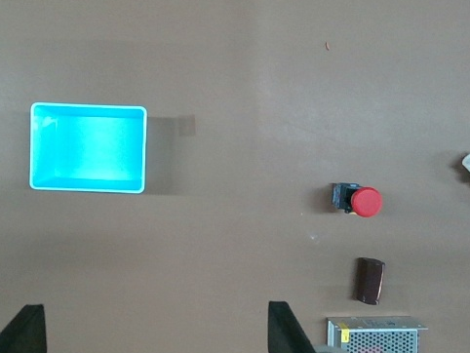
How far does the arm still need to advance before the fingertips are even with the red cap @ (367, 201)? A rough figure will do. About 0.31 m along the axis.
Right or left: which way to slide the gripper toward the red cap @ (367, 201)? That's right.
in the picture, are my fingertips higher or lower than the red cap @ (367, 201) The fingertips are lower in the picture.
